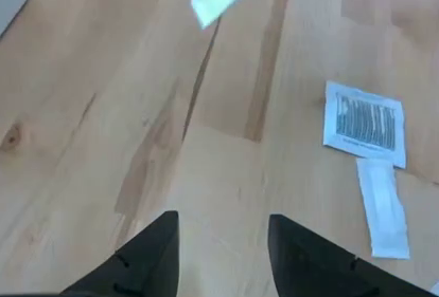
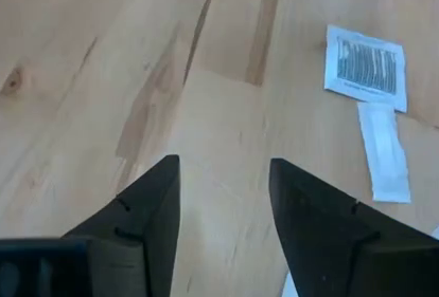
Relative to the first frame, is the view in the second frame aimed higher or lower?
Lower.
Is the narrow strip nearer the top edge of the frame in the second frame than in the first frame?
Yes.
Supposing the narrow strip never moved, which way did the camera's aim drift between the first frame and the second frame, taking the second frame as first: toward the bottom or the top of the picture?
The top.
